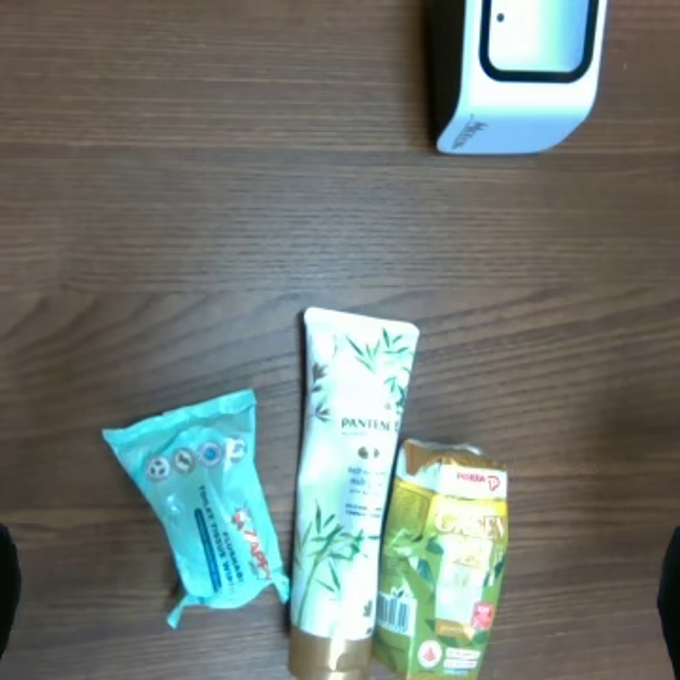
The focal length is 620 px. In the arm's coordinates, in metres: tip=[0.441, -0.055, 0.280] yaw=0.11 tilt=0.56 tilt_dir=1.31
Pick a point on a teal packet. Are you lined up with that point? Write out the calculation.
Teal packet: at (186, 452)
Where the gripper would land: (223, 426)
Offset right in the image ≈ -0.021 m
Offset up in the image ≈ -0.015 m
Image right, in the arm's axes = (cos(yaw), sin(yaw)) = (cos(0.11), sin(0.11)) = (0.994, 0.110)
Image up, in the arm's axes = (-sin(yaw), cos(yaw)) = (-0.110, 0.994)
Move = offset right * image right + offset up * image up = -0.021 * (0.994, 0.110) + (-0.015) * (-0.110, 0.994) = (-0.019, -0.017) m
Goal = tip + move = (0.441, -0.055) + (-0.019, -0.017) = (0.422, -0.072) m
Distance to move = sqrt((-0.019)^2 + (-0.017)^2) = 0.025 m
Lined up (within 0.02 m)? 0.025 >= 0.02, so no
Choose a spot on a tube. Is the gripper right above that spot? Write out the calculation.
Tube: at (357, 346)
Where the gripper would land: (223, 426)
Offset right in the image ≈ 0.080 m
Offset up in the image ≈ 0.048 m
Image right, in the arm's axes = (cos(yaw), sin(yaw)) = (cos(0.11), sin(0.11)) = (0.994, 0.110)
Image up, in the arm's axes = (-sin(yaw), cos(yaw)) = (-0.110, 0.994)
Move = offset right * image right + offset up * image up = 0.080 * (0.994, 0.110) + 0.048 * (-0.110, 0.994) = (0.074, 0.057) m
Goal = tip + move = (0.441, -0.055) + (0.074, 0.057) = (0.515, 0.002) m
Distance to move = sqrt(0.074^2 + 0.057^2) = 0.093 m
Lined up (within 0.02 m)? 0.093 >= 0.02, so no
